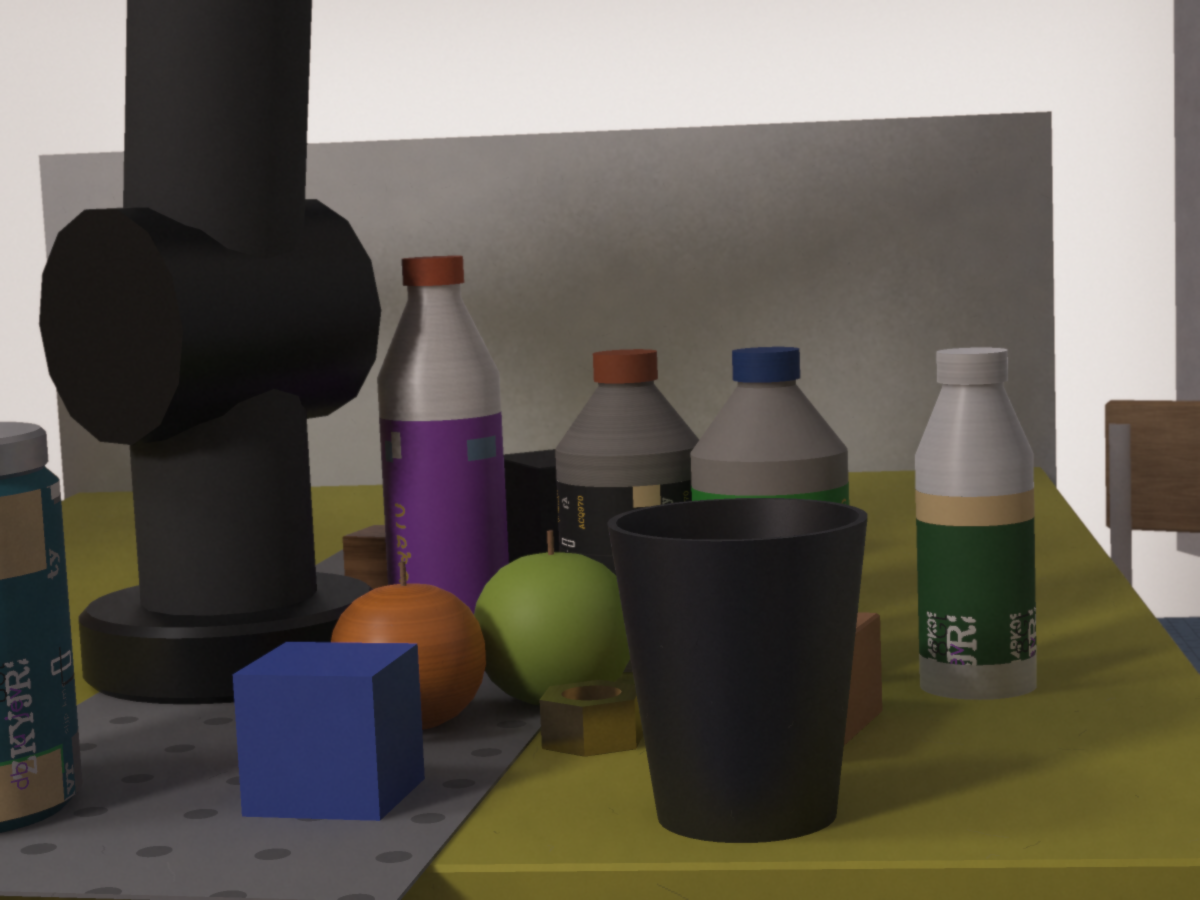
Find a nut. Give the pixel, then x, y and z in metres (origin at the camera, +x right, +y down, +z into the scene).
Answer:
(590, 718), at (-0.004, 0.106, 0.843)

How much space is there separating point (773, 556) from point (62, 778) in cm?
28.1

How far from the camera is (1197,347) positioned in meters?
6.079

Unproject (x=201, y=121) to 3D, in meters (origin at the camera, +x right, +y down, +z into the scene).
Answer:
(-0.174, -0.144, 0.933)

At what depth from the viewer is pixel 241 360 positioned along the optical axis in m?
0.944

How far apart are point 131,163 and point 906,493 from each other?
68.7cm

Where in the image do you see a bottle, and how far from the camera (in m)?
(975, 535), 0.898 m

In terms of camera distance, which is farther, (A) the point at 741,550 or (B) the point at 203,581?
(B) the point at 203,581

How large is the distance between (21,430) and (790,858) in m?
0.318

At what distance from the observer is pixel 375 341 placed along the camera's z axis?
1003 millimetres

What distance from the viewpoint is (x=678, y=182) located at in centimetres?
156.8

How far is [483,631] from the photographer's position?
2.963 ft

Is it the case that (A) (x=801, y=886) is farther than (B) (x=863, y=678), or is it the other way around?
(B) (x=863, y=678)

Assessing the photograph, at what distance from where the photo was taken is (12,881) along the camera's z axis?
715 mm

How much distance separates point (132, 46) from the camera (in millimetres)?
943

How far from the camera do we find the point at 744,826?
28.60 inches

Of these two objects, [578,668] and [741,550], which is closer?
[741,550]

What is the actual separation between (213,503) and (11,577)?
208mm

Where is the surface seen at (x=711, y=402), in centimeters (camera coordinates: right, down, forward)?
(8.3, -3.5, 158.7)
